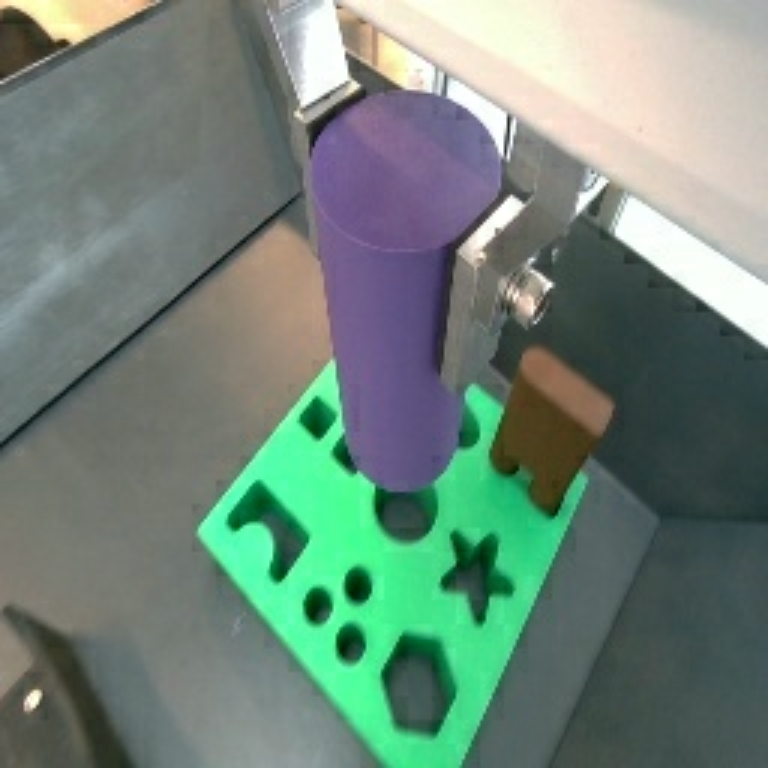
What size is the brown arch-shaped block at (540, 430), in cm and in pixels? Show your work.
Physical size ~ 7.9 cm
Edge pixels: (518, 467), (576, 372)
Size in pixels = sqrt((576 - 518)**2 + (467 - 372)**2) = 111 px
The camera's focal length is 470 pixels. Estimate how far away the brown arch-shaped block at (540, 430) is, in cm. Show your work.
Distance = focal length * physical size / size in pixels = 470 * 7.9 / 111 = 33.5 cm
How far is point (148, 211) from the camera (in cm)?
51.2
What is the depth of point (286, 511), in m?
0.38
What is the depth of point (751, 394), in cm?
33.3
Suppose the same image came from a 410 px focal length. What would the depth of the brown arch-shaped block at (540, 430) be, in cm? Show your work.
Distance = focal length * physical size / size in pixels = 410 * 7.9 / 111 = 29.2 cm
